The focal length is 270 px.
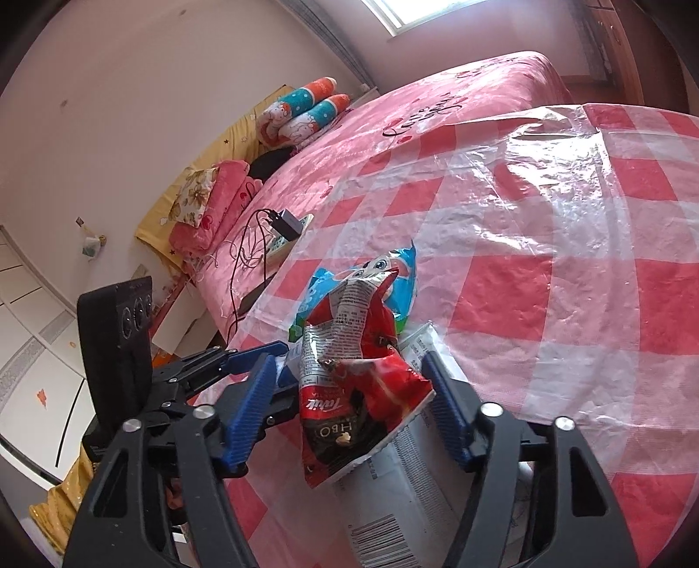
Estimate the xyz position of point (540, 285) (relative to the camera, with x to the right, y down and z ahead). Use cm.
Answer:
(10.5, -0.2, 12.4)

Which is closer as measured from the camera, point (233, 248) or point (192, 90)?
point (233, 248)

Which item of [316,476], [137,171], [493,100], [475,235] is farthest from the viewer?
[137,171]

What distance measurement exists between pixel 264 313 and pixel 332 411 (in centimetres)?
22.7

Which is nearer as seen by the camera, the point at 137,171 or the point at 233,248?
the point at 233,248

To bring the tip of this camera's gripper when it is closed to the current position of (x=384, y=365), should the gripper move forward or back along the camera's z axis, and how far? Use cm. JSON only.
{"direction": "back", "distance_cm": 3.5}

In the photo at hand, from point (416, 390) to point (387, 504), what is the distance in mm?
54

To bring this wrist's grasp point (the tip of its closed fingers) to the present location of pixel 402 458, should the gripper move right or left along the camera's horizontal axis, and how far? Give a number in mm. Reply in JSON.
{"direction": "right", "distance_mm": 20}

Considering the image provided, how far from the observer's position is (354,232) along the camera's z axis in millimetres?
289

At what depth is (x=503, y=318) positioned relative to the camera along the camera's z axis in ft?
0.426

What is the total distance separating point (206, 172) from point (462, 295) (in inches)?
68.21

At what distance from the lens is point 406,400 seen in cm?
8.4

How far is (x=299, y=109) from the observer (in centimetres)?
164.8

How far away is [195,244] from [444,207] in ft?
5.298

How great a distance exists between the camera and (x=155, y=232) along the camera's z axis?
1614 millimetres

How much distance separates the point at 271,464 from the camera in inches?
6.35

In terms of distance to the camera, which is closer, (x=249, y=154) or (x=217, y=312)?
(x=217, y=312)

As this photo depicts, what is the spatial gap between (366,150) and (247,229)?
0.693 m

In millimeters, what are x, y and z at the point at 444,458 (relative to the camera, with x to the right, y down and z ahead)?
(36, 65, 85)

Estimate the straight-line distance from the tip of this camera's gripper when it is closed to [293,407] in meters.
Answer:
0.042

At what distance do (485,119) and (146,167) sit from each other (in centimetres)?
232.1

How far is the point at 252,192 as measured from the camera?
161.8cm

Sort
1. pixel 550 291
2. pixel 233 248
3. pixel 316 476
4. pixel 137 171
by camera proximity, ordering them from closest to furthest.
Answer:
pixel 316 476 < pixel 550 291 < pixel 233 248 < pixel 137 171

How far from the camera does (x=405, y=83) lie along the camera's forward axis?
208.6 cm

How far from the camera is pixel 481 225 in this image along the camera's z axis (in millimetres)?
179

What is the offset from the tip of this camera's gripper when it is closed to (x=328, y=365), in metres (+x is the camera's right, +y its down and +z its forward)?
(-0.012, -0.003, -0.013)

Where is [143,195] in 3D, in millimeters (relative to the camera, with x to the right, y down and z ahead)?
(-1637, -744, 1546)
